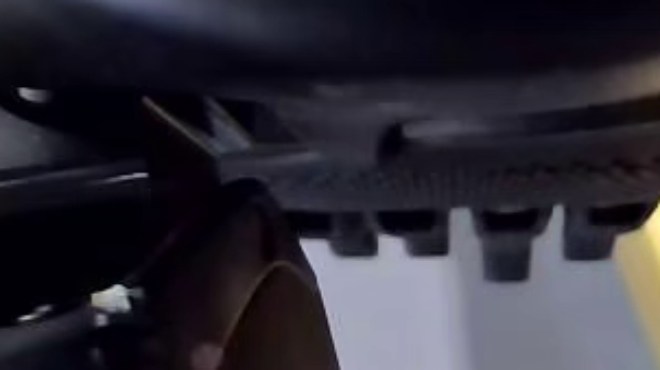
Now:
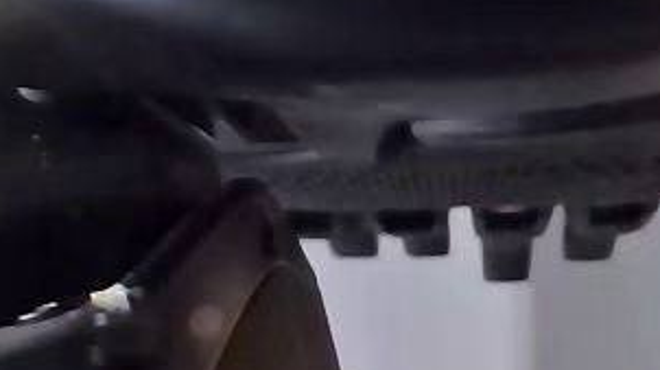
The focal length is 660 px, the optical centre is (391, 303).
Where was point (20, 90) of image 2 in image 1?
on the gripper
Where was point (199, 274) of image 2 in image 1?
on the gripper
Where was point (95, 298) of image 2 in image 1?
on the gripper
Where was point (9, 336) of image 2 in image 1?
on the gripper
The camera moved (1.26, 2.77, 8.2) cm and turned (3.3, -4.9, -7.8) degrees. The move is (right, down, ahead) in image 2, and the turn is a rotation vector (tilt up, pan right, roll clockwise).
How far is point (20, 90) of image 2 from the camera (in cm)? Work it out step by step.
Same point in image 1: it moves with the camera, so can't triangulate
Estimated depth ≈ 6.8 cm
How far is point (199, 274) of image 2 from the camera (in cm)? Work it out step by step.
Same point in image 1: it moves with the camera, so can't triangulate
Estimated depth ≈ 6.7 cm
